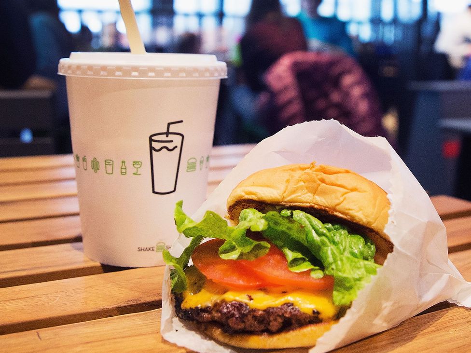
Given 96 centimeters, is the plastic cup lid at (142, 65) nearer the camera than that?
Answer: Yep.
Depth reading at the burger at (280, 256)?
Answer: About 47.0 centimeters.
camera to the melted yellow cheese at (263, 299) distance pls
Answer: About 45.0 centimeters.
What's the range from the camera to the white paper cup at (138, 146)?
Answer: About 52.7 centimeters.
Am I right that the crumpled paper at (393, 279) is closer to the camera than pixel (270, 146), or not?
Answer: Yep.
